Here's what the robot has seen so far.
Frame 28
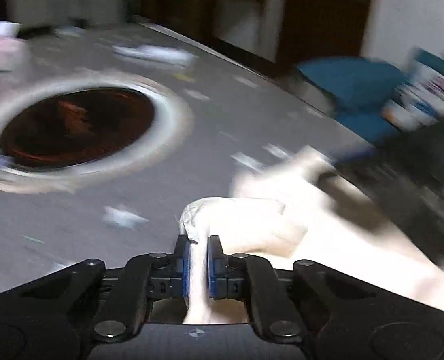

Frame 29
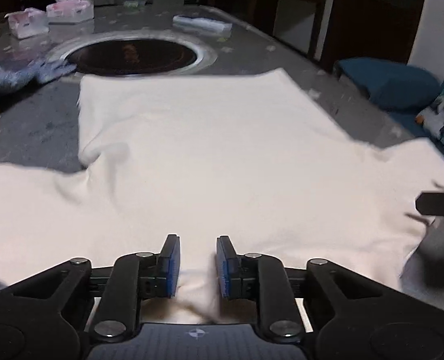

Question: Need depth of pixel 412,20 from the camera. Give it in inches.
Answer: 59.4

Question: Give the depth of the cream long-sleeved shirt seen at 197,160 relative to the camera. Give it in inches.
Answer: 9.9

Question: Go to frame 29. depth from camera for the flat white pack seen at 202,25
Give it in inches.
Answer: 26.3

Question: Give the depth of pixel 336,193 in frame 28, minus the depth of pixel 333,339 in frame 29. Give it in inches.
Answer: 8.8

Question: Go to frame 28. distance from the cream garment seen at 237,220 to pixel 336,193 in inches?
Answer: 5.4

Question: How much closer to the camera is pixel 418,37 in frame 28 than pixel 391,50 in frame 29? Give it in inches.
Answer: 18.4

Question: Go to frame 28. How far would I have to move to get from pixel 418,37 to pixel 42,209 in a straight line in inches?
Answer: 74.7

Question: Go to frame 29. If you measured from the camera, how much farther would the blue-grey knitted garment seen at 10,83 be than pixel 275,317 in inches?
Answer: 8.4

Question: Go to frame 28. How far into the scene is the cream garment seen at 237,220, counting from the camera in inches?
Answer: 7.4

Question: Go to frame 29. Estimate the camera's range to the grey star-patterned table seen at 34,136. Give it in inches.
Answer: 10.1

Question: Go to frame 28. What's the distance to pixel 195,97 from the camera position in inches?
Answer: 17.0

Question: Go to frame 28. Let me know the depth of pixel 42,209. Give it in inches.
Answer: 8.9

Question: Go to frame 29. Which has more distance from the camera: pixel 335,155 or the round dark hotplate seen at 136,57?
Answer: round dark hotplate seen at 136,57

